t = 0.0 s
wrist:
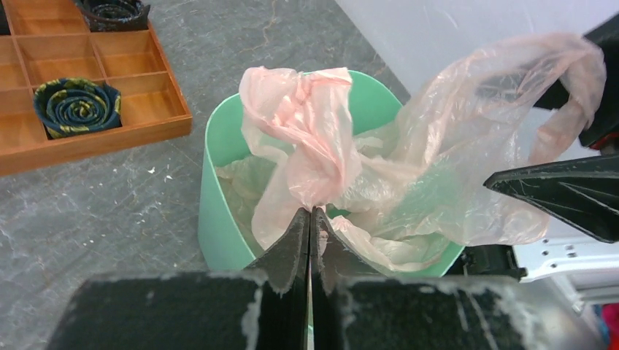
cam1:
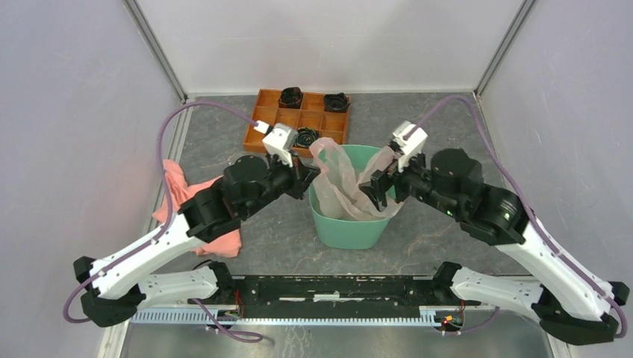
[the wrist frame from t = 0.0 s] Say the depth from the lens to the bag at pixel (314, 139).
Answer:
It's 4.9 inches away.
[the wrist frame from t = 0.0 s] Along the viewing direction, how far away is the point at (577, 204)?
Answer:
7.4 inches from the camera.
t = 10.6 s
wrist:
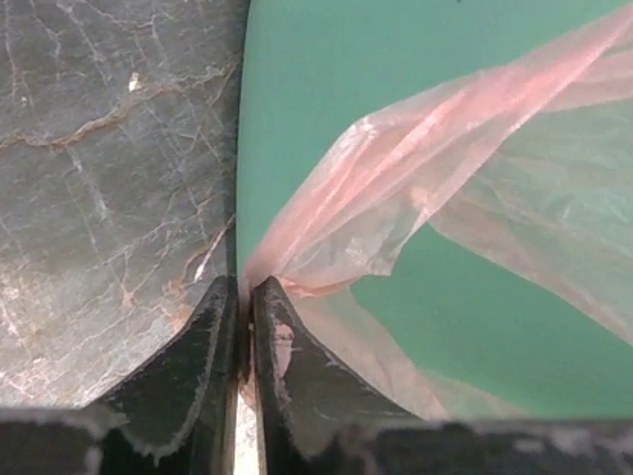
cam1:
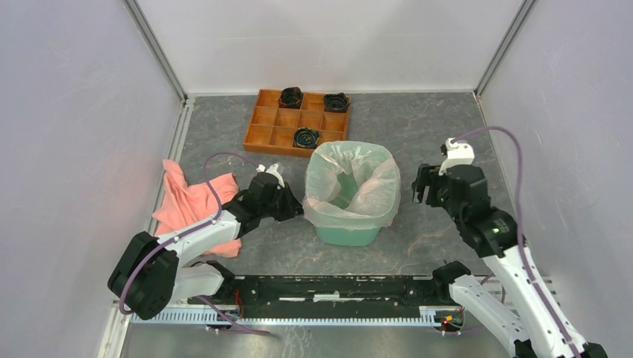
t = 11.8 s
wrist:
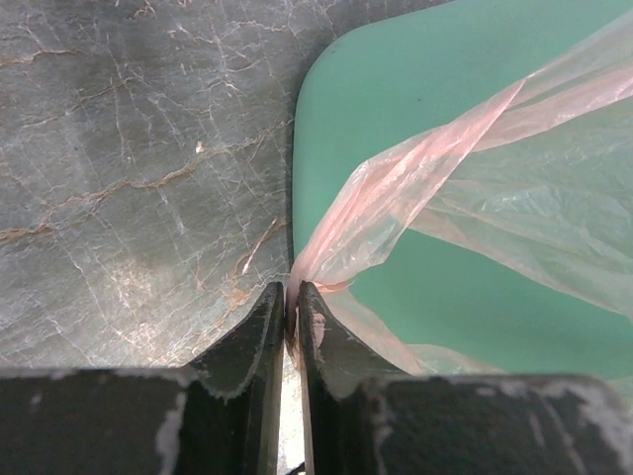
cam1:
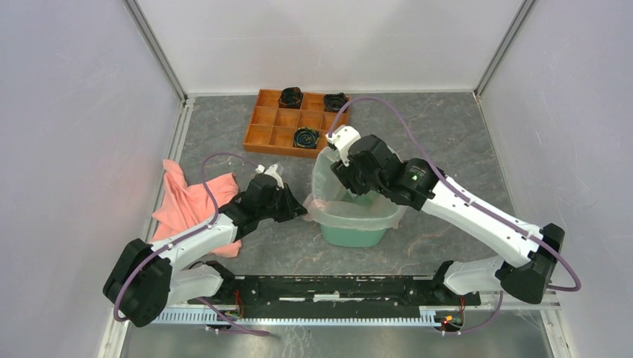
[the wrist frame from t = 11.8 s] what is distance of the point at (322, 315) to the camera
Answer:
Somewhere near 4.3 inches.
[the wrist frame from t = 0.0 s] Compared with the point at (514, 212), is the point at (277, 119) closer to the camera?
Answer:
yes
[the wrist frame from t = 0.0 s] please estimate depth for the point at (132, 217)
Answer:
Roughly 16.4 inches.
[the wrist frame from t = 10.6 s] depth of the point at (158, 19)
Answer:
Its depth is about 6.9 inches.
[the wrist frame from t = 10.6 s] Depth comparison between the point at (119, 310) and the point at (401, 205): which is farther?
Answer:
I'd go with the point at (119, 310).
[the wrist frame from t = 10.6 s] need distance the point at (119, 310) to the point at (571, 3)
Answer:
About 5.6 inches, straight-line.
